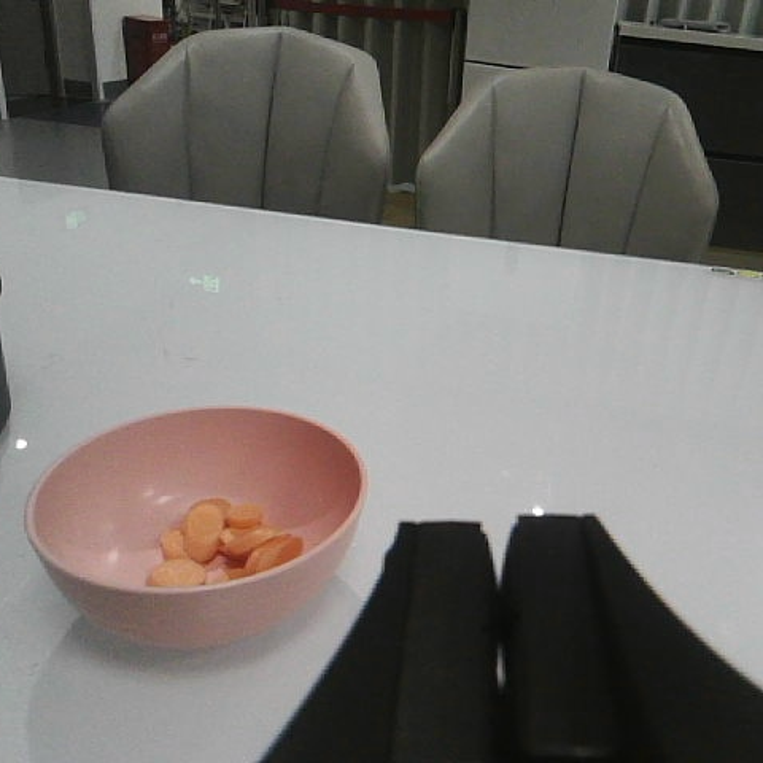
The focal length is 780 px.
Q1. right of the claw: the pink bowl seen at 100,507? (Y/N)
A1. N

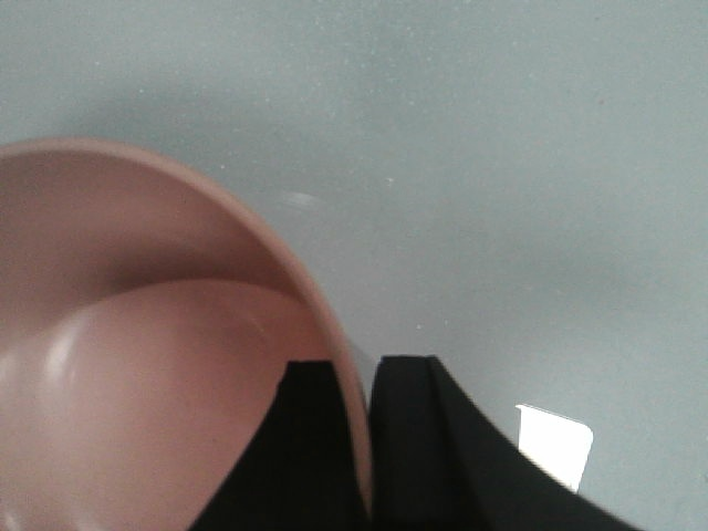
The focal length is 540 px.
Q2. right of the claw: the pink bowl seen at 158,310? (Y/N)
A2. N

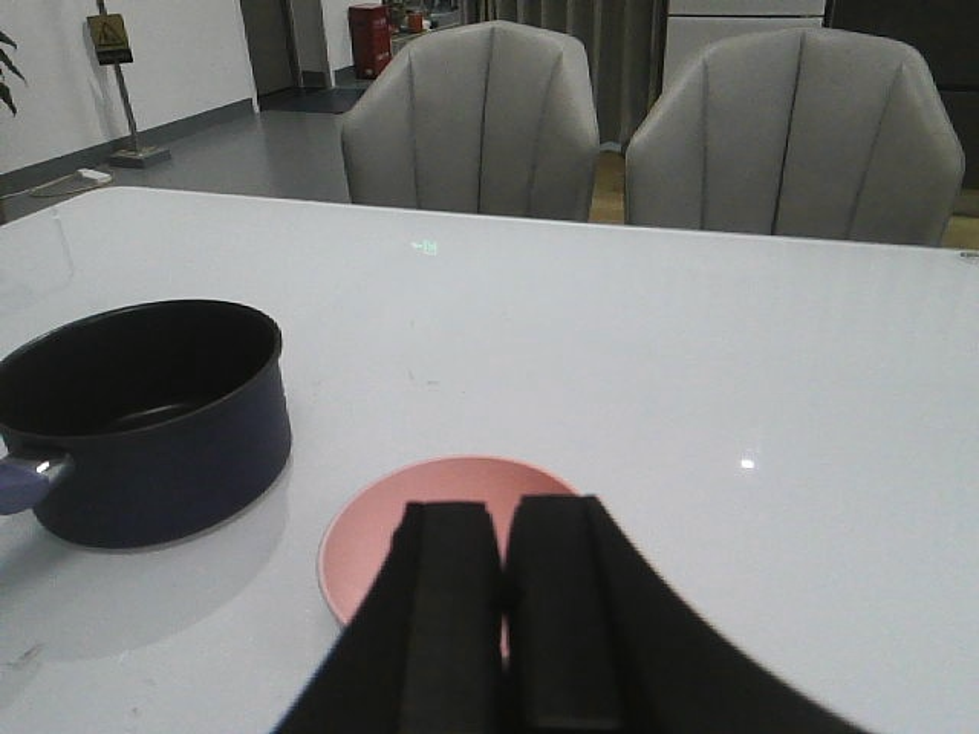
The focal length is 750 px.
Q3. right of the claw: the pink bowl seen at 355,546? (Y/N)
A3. N

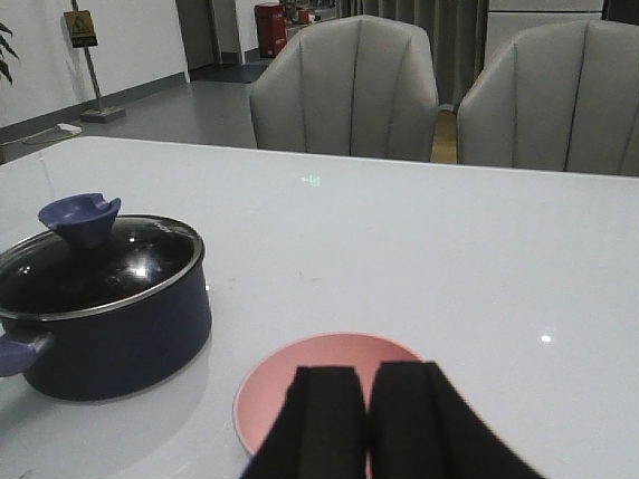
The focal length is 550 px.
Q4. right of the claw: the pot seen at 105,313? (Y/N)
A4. N

